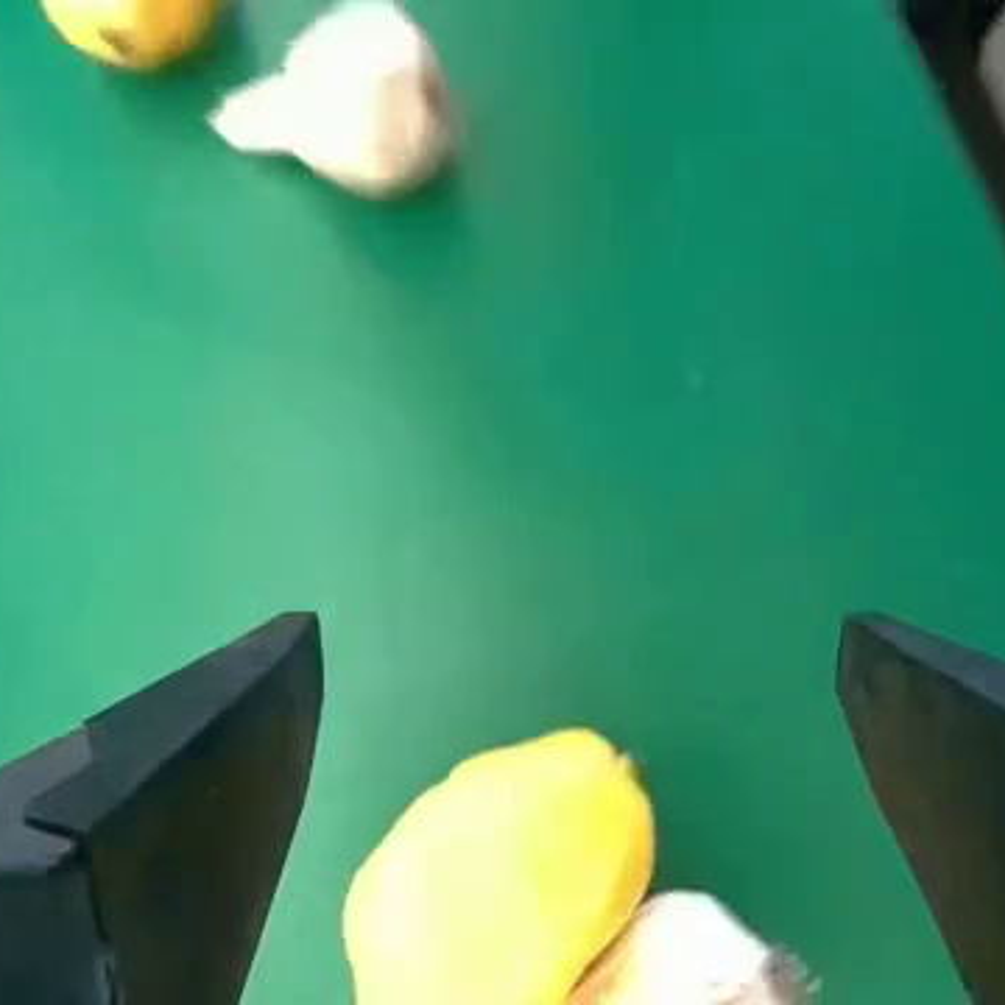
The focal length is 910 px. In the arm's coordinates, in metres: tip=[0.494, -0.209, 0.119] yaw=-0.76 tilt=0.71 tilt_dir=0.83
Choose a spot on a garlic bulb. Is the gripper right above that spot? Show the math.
Garlic bulb: pixel (696, 958)
Where the gripper would land: (562, 741)
Error right in the image ≈ 0.023 m
Error up in the image ≈ -0.039 m
Image right, in the arm's axes = (cos(yaw), sin(yaw)) = (cos(-0.76), sin(-0.76)) = (0.725, -0.689)
Image up, in the arm's axes = (-sin(yaw), cos(yaw)) = (0.689, 0.725)
Move = error right × image right + error up × image up = 0.023 × (0.725, -0.689) + (-0.039) × (0.689, 0.725) = (-0.010, -0.044) m
Goal = tip + move = (0.494, -0.209) + (-0.010, -0.044) = (0.484, -0.253) m
Distance to move = √((-0.010)² + (-0.044)²) = 0.045 m
Lined up (within 0.02 m)? 0.045 ≥ 0.02, so no
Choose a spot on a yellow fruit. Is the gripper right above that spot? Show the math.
Yellow fruit: pixel (495, 866)
Where the gripper would land: (562, 741)
Error right in the image ≈ -0.013 m
Error up in the image ≈ -0.022 m
Image right, in the arm's axes = (cos(yaw), sin(yaw)) = (cos(-0.76), sin(-0.76)) = (0.725, -0.689)
Image up, in the arm's axes = (-sin(yaw), cos(yaw)) = (0.689, 0.725)
Move = error right × image right + error up × image up = -0.013 × (0.725, -0.689) + (-0.022) × (0.689, 0.725) = (-0.025, -0.007) m
Goal = tip + move = (0.494, -0.209) + (-0.025, -0.007) = (0.469, -0.216) m
Distance to move = √((-0.025)² + (-0.007)²) = 0.026 m
Lined up (within 0.02 m)? 0.026 ≥ 0.02, so no
